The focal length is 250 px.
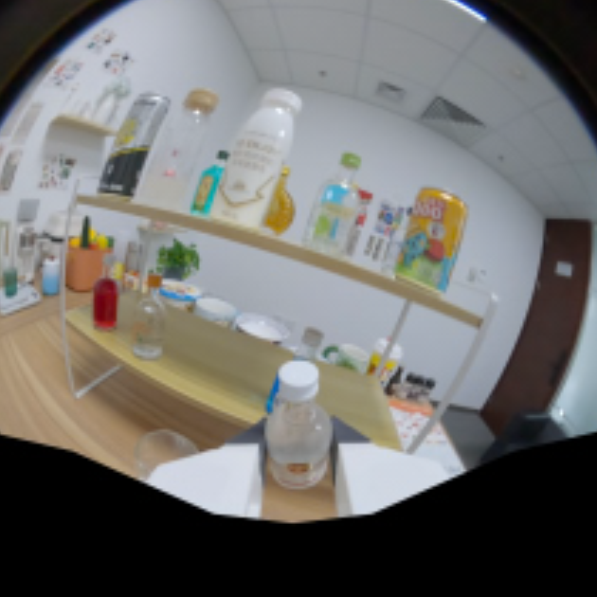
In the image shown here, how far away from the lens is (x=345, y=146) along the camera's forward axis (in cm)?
179.0

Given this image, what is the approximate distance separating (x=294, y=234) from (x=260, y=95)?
1.476m

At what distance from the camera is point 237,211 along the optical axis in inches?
7.67

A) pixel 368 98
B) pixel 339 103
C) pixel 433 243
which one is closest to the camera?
pixel 433 243

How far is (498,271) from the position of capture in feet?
6.084

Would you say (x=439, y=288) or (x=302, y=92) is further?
(x=302, y=92)

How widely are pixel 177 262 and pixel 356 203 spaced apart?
1405mm

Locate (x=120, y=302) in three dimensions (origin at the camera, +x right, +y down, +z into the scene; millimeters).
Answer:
(-302, 7, 344)

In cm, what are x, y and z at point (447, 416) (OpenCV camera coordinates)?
(154.7, 121.1, 200.2)

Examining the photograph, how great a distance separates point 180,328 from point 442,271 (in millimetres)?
349

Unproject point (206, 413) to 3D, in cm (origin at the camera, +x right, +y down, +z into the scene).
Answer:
(-16.6, 20.9, 39.4)

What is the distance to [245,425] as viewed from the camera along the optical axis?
217 mm

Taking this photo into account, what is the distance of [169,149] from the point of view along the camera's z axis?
0.631 ft

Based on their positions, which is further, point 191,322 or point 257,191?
point 191,322

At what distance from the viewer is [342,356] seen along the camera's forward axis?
2.164 feet

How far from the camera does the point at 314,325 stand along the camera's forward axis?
212.1cm

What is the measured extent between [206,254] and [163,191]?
6.608 ft

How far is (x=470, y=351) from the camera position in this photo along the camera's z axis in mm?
180

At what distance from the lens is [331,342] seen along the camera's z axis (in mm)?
2140

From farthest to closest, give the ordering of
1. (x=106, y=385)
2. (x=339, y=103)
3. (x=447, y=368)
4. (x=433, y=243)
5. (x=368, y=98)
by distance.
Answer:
1. (x=447, y=368)
2. (x=339, y=103)
3. (x=368, y=98)
4. (x=106, y=385)
5. (x=433, y=243)

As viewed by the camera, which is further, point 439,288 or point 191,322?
point 191,322

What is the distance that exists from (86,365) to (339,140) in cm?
220.5

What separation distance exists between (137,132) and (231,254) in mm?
1921
